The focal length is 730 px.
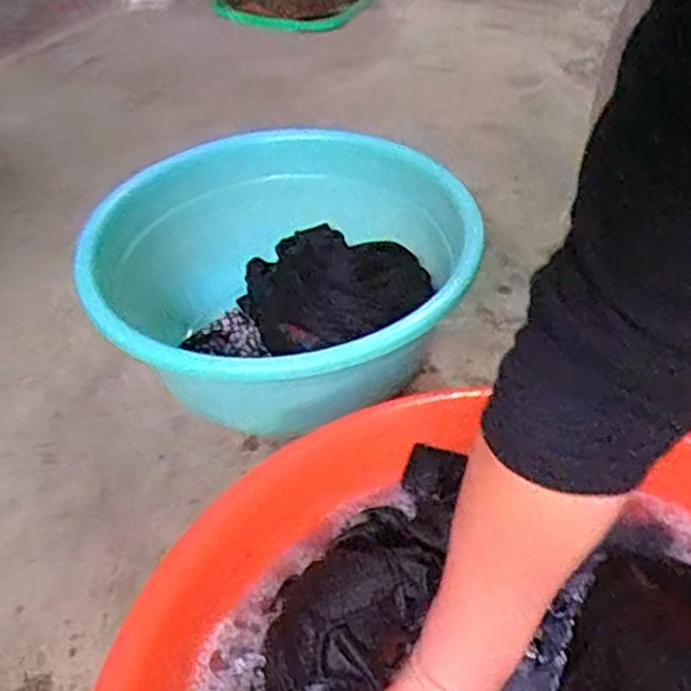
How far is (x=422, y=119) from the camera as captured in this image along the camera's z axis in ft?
3.604

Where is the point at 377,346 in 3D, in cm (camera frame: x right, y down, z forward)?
(2.5, 0.1, 57.5)

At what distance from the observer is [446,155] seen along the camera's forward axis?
41.46 inches

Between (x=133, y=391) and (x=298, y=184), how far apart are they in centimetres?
28.6

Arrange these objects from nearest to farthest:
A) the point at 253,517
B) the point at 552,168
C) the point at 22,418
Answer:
the point at 253,517 < the point at 22,418 < the point at 552,168

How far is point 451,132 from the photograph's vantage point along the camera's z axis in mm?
1092

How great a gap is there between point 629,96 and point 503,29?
1114 millimetres

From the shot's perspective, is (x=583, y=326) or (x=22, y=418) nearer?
(x=583, y=326)

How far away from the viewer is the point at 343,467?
512 mm

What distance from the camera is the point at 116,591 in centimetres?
59.4

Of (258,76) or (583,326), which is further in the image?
(258,76)

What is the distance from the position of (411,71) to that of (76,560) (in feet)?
2.787

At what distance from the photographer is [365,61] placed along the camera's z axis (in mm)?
1276

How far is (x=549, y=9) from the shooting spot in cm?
136.4

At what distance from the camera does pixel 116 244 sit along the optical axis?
2.345 feet

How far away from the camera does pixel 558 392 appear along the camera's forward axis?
0.328 metres

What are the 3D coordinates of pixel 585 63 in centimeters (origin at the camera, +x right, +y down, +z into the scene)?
(40.7, -47.7, 124.1)

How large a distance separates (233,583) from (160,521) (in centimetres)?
17.9

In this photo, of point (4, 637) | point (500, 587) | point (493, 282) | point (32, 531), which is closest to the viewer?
point (500, 587)

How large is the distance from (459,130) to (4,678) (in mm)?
913

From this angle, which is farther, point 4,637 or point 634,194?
point 4,637

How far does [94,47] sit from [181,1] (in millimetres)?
278

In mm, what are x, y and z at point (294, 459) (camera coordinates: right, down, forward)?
(-35, 78, 498)
